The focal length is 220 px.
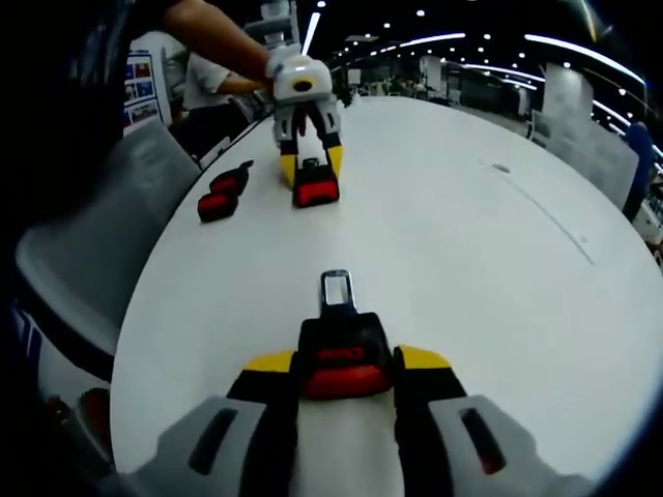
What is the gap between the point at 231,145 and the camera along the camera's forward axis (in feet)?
1.86

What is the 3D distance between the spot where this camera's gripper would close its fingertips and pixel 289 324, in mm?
45

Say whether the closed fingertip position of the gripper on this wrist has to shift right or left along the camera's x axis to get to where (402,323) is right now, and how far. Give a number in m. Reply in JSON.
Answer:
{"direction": "right", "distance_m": 0.039}

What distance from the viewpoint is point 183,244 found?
0.736 ft

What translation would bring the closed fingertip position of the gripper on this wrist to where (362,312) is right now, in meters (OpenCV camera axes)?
(0.012, -0.022, 0.022)

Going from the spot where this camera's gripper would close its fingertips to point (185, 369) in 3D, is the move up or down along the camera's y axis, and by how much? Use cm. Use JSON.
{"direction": "down", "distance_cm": 2.4}

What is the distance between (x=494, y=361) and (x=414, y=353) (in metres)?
0.07

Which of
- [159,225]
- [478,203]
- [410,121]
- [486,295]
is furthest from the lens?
[410,121]

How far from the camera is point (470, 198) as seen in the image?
24.2 centimetres

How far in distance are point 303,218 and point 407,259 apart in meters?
0.12

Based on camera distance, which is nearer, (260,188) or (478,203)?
(478,203)

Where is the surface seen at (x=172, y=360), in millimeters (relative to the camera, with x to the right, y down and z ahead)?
(-131, 84, 121)

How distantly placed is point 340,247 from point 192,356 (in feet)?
0.51

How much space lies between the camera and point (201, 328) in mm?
143

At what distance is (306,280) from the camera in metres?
0.17

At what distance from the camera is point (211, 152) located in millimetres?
780

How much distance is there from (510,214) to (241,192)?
1.229ft

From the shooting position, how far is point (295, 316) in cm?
14.9

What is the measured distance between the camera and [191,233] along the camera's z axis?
0.24m

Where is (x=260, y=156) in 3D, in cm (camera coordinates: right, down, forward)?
(-17.0, -21.3, 42.4)

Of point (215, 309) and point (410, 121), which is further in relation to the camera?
point (410, 121)

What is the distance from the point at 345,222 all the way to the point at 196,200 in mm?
275

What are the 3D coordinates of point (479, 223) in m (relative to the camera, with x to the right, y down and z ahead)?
(0.155, -0.035, 0.205)

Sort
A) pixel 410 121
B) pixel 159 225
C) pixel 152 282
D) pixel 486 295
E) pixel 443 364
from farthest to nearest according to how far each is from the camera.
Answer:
1. pixel 410 121
2. pixel 159 225
3. pixel 152 282
4. pixel 486 295
5. pixel 443 364

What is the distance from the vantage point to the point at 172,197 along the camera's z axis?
323mm

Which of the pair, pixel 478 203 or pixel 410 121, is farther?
pixel 410 121

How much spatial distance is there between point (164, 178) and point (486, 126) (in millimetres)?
1094
